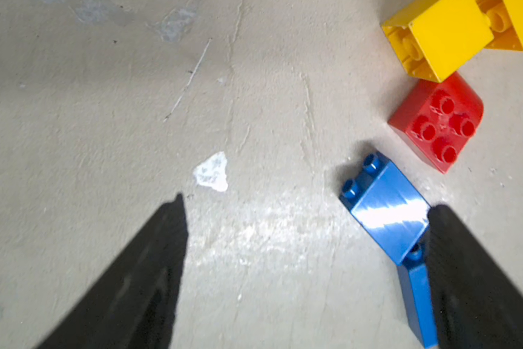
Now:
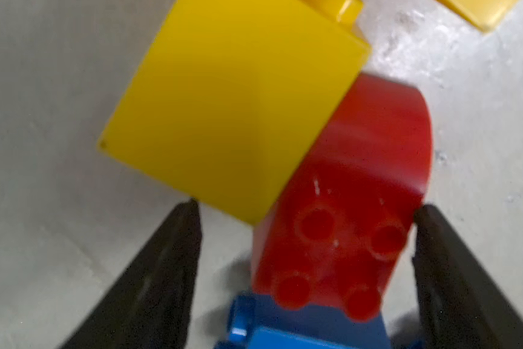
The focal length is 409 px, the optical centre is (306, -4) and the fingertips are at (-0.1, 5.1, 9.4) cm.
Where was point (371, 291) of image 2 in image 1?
[454, 150]
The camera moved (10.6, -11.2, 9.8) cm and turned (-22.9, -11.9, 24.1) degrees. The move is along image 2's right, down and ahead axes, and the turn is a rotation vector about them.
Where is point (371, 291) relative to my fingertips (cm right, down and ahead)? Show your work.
In image 1: (454, 150)
Lens distortion: small
Corrected for the turn = (454, 150) rotated by (22.9, 11.9, -24.1) degrees = (571, -106)
Parallax in y = -106 − 291 = -397 px
Pixels from centre = -106 − (-4) = -102 px
Depth = (focal length × move down − pixels from centre × move ahead) ÷ parallax = (409 × (-11.2) − (-102) × 9.8) ÷ (-397) = (-4580.8 − (-999.6)) ÷ (-397) = -3581.2 ÷ (-397) = 9.0 cm
Right of the camera ≈ 1.5 cm
Down from the camera ≈ 6.1 cm
Offset = (right, down, depth) − fingertips = (1.5, 6.1, 9.0) − (-0.1, 5.1, 9.4) = (1.6, 1.0, -0.4) cm
Would the fingertips close on that exact spot? yes
